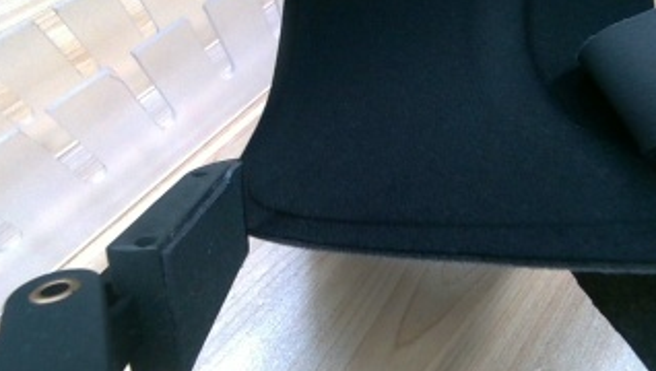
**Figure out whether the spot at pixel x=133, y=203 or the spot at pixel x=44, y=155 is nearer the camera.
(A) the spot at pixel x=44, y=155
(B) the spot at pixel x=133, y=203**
A

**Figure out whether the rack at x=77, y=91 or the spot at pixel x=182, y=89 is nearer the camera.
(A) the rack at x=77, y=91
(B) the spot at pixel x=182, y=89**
A

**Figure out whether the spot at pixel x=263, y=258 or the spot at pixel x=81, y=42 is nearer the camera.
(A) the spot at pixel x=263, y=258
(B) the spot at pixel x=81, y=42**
A

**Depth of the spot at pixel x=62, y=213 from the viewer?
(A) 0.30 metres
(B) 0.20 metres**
B

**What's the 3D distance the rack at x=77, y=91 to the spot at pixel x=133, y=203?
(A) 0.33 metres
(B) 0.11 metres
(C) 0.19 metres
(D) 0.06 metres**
D

